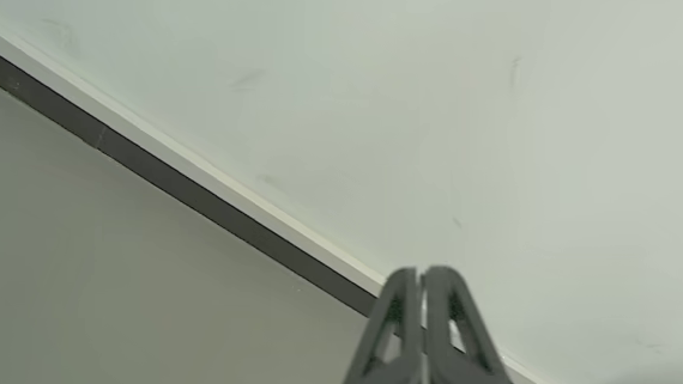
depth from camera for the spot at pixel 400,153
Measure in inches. About 24.8 in from the camera.
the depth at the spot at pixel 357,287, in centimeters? 74.6 cm.
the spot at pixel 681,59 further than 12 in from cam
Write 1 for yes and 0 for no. 1
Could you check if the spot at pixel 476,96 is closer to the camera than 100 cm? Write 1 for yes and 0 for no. 1
